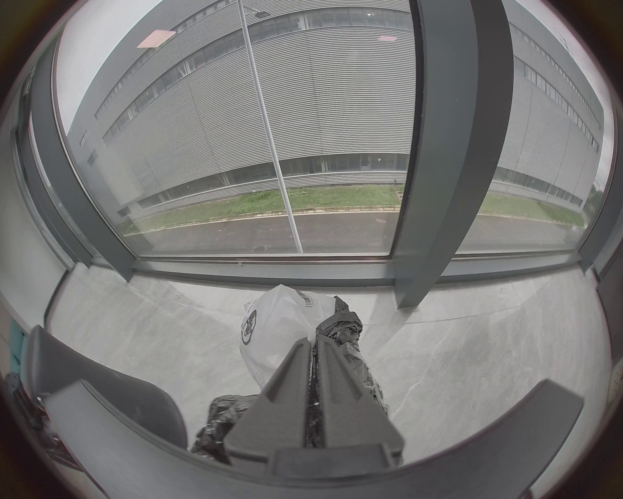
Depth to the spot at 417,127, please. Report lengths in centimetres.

25.2 cm

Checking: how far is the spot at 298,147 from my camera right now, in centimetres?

33.0 cm

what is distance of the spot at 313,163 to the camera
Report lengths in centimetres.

35.6 cm

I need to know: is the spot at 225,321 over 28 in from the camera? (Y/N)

N

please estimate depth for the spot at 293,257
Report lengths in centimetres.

59.4 cm

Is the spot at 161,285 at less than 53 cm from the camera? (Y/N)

N

